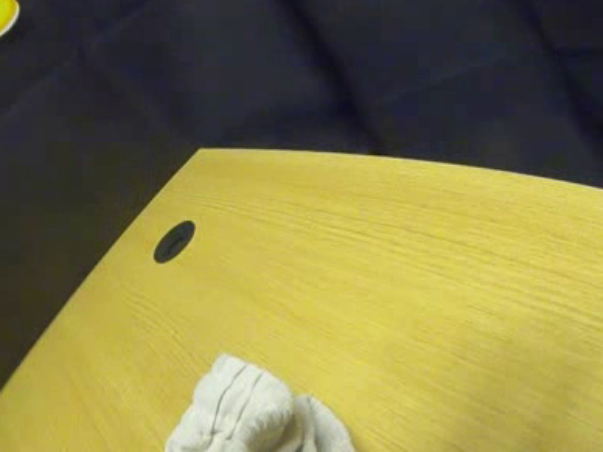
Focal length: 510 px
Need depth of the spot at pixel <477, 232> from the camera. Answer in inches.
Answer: ~10.9 in.
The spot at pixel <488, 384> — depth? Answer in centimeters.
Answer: ~20.1 cm.
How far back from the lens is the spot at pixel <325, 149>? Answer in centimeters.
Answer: ~66.7 cm.
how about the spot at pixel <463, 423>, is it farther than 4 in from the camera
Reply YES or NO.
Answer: YES.
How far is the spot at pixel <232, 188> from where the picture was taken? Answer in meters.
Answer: ~0.501 m.
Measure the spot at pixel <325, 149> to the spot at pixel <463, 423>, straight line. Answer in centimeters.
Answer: ~52.1 cm.
